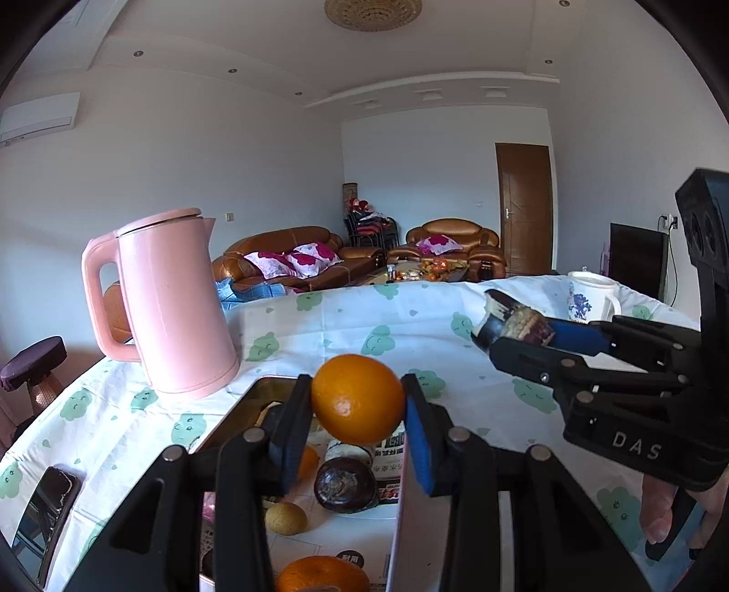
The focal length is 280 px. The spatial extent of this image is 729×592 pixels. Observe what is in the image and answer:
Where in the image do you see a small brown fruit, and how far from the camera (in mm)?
(286, 518), 137 mm

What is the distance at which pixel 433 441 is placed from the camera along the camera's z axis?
0.245ft

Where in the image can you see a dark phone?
[43,515]

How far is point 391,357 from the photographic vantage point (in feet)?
1.21

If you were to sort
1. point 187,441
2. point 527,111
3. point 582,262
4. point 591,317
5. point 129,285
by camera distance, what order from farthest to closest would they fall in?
1. point 527,111
2. point 582,262
3. point 591,317
4. point 129,285
5. point 187,441

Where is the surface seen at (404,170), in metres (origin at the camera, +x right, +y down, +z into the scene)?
(0.767, -2.260, 4.003)

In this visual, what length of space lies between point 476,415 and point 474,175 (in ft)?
14.18

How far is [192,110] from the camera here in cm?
188.9

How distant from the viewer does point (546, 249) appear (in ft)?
11.44

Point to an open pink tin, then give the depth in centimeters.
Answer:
(255, 401), 24.1 centimeters

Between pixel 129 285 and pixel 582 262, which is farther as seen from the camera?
pixel 582 262

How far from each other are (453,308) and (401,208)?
4171 millimetres

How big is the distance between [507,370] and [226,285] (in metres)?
1.39

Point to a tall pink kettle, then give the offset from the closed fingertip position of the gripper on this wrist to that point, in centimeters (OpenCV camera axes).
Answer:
(171, 303), offset (-21.4, -4.4, 14.1)

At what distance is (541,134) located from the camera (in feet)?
9.47

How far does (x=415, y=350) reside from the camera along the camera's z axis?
37.9cm

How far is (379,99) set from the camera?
10.710 ft

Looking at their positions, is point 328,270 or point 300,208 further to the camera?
point 300,208

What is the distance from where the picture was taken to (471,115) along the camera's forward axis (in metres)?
3.26

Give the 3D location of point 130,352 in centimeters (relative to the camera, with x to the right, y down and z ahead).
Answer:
(-29.5, 5.3, 27.2)

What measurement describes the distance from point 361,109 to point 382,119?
1.417 ft
